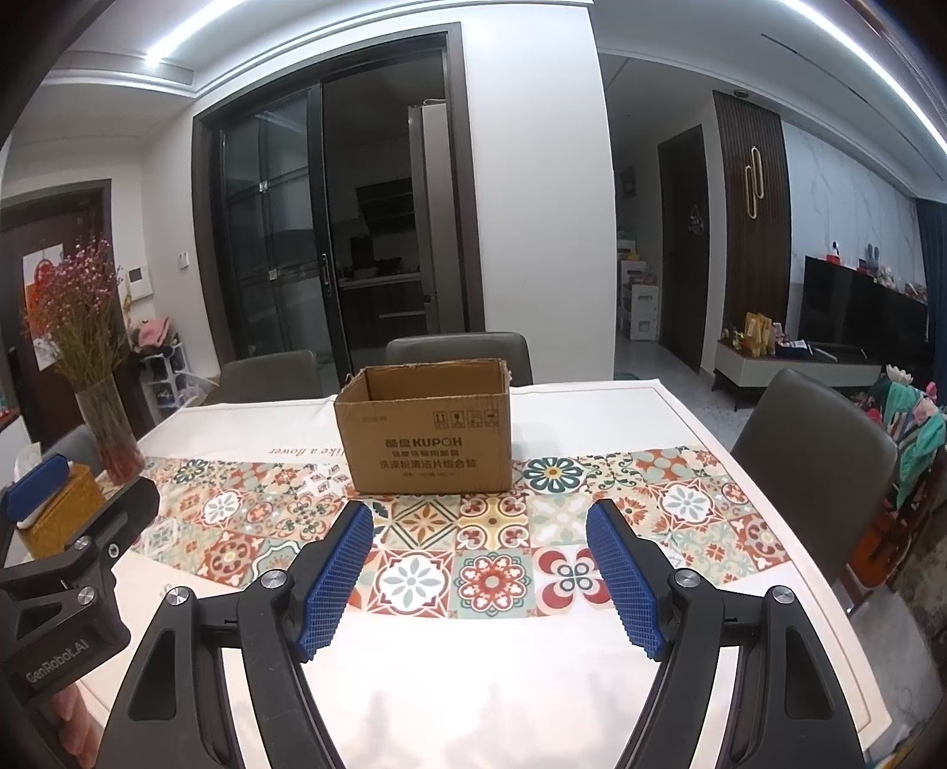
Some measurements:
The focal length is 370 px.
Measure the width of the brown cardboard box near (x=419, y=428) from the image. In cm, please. I'd put it at 22.5 cm.
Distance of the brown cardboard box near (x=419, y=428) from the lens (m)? Close to 0.457 m.
